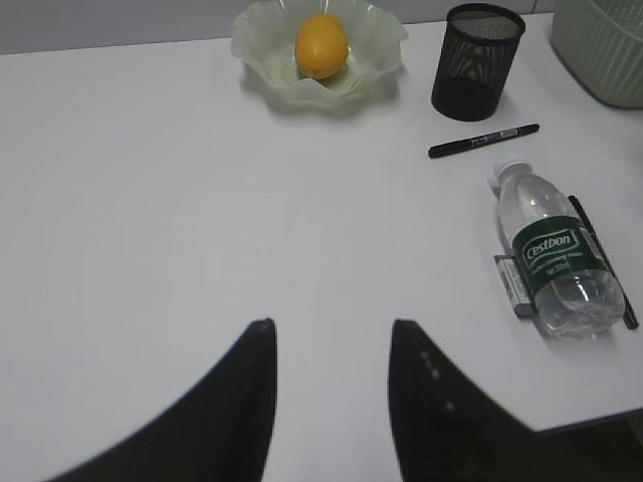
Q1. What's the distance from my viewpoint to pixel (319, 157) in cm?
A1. I'd say 52.0 centimeters.

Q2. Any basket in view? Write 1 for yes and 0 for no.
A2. 1

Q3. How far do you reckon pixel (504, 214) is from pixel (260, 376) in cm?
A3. I get 38.7 centimeters.

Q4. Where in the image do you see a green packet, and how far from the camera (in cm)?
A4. I don't see any green packet in this image.

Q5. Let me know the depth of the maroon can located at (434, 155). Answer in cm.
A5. I don't see a maroon can.

